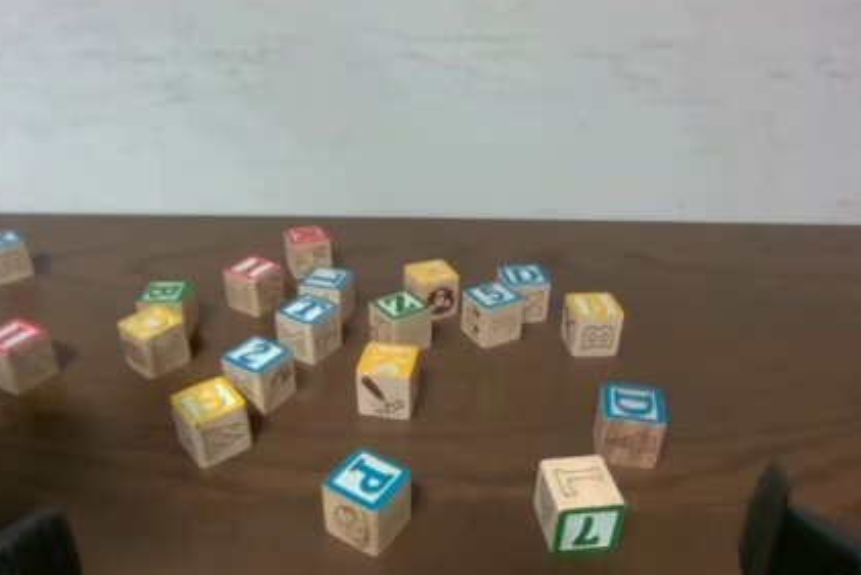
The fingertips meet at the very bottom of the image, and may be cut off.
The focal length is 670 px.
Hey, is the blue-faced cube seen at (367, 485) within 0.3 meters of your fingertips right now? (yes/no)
Yes
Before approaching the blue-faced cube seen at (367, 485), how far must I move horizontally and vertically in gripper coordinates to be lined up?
Left: 0.017 meters and down: 0.114 meters
